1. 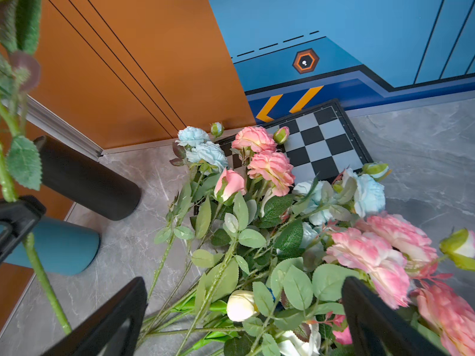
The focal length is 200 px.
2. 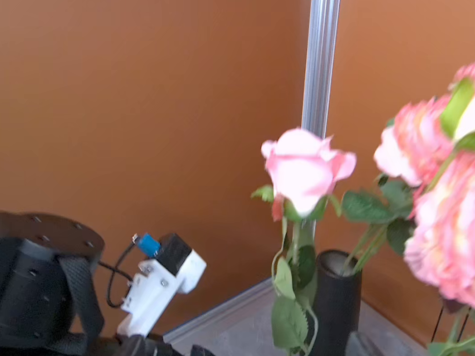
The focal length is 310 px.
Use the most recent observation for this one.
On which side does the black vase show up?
right
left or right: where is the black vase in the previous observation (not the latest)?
left
